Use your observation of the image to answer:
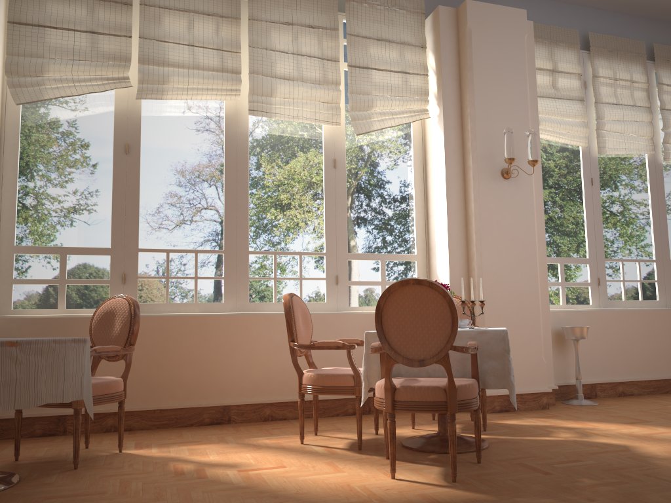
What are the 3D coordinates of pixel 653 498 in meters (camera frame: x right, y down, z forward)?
(1.29, 0.97, 2.35)

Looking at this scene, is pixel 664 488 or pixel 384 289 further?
pixel 384 289

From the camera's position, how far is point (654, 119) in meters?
6.12

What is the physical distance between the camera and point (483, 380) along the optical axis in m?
3.05

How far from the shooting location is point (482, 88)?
490 cm

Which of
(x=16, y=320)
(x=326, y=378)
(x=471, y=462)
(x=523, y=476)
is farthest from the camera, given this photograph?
(x=16, y=320)

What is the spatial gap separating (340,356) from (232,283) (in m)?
1.03

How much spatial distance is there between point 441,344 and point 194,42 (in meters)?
3.19

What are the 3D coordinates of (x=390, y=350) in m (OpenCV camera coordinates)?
(0.25, 0.43, 2.70)

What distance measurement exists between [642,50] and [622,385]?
3.49 meters

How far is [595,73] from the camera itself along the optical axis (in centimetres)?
589

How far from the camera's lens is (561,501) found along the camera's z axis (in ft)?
7.66

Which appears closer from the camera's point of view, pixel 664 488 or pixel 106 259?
pixel 664 488

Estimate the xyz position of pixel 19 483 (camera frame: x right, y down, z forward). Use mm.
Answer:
(-1499, 1065, 2755)

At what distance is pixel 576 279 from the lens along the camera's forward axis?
220 inches

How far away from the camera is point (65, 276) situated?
4201mm

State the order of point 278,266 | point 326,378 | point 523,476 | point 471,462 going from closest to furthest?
point 523,476 → point 471,462 → point 326,378 → point 278,266

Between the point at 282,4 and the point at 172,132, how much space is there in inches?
55.4

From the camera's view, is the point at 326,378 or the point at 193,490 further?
the point at 326,378

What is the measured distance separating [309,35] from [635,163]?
142 inches

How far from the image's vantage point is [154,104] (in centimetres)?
454

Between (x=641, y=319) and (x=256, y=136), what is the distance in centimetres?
402

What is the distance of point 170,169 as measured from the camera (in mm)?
4524
